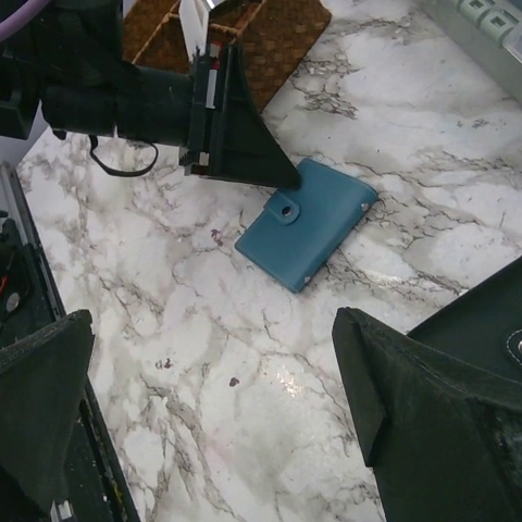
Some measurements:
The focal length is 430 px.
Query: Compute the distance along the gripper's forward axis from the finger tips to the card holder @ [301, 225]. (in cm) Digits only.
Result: 17.2
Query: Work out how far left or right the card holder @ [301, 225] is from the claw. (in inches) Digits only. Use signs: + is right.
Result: 2.5
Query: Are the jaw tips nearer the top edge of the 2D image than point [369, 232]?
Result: no
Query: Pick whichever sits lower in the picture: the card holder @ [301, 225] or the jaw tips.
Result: the jaw tips
